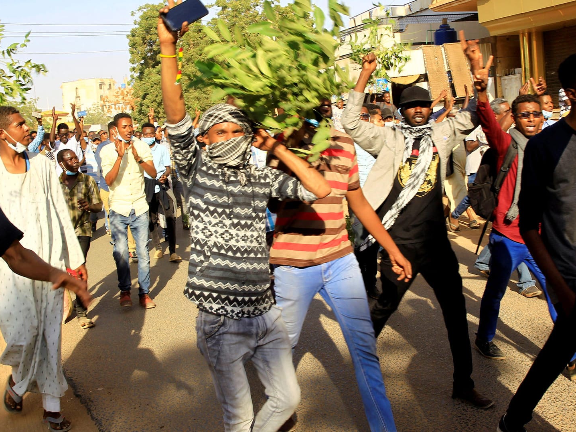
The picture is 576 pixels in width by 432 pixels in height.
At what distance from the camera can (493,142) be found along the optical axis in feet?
16.2

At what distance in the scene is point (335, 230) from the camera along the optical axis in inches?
147

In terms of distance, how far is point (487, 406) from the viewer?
4.13 metres

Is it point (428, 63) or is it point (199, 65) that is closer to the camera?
point (199, 65)

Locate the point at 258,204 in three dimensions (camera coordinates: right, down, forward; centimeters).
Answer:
(-15, -6, 312)

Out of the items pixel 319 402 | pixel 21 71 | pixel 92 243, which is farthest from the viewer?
pixel 92 243

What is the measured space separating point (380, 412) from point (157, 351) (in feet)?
9.38

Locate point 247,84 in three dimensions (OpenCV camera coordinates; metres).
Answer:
(-0.20, -0.63, 2.94)

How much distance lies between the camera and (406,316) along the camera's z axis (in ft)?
20.3

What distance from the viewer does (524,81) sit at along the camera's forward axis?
18.2 m

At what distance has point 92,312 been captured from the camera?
7265 millimetres

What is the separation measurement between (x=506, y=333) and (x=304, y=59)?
143 inches

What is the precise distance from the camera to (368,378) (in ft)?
11.6

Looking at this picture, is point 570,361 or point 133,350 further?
point 133,350

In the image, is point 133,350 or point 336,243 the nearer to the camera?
point 336,243

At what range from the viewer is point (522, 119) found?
528 centimetres

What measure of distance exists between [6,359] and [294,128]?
2934mm

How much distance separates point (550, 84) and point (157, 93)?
2324 centimetres

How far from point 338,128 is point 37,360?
298cm

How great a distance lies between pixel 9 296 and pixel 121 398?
118 cm

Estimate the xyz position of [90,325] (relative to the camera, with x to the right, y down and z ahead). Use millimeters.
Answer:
(-2185, 1218, 6655)

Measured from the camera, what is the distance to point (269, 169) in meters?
3.26

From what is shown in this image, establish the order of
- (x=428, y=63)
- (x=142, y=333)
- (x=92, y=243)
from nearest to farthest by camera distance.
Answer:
(x=142, y=333), (x=92, y=243), (x=428, y=63)
